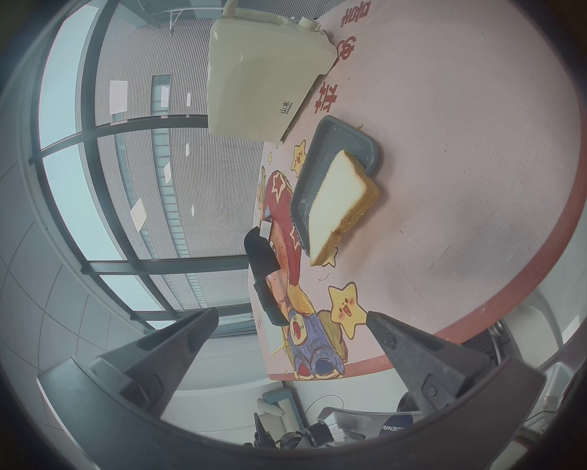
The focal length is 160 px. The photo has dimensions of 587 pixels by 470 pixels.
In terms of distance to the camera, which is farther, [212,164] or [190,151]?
[212,164]

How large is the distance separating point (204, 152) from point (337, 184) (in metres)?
1.216

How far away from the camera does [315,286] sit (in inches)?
8.83

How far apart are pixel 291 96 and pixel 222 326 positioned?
368.8 cm

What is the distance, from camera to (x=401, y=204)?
0.105 meters

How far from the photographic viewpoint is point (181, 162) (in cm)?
96.8

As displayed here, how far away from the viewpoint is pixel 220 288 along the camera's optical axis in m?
2.178

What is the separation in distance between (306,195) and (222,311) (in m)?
3.055

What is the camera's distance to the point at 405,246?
0.103 m

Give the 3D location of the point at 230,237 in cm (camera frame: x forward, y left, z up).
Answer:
(163.0, 67.1, -2.9)

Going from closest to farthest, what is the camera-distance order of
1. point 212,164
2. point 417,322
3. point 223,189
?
1. point 417,322
2. point 212,164
3. point 223,189

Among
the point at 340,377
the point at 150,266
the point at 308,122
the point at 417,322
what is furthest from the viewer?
the point at 150,266

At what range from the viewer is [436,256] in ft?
0.267

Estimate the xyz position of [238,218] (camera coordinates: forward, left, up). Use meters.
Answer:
(1.503, 0.536, 0.153)

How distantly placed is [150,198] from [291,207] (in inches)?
56.75

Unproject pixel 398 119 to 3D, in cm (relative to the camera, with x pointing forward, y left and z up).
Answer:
(9.6, -8.5, 9.3)

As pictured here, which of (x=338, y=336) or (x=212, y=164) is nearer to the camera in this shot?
(x=338, y=336)

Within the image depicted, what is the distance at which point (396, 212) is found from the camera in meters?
0.110

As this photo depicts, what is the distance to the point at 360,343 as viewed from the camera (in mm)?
139

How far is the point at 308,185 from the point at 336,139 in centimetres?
8.0

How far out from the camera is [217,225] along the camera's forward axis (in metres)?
1.466

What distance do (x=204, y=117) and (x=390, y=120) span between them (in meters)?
1.123
